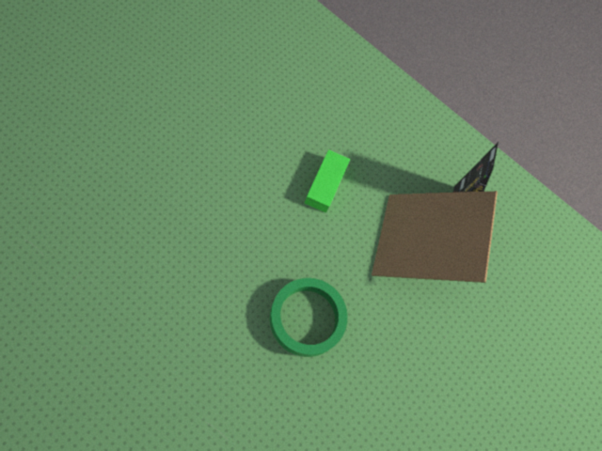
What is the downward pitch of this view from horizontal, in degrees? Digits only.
67
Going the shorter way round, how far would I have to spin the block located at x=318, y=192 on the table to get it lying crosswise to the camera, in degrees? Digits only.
68
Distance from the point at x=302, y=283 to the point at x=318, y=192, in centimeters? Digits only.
13.6
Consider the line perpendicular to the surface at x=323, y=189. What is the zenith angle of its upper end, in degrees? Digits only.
0
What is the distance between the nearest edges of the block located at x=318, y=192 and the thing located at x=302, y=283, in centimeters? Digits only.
10.8
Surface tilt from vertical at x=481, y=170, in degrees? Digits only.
0
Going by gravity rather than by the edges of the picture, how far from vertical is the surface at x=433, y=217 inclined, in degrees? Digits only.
51
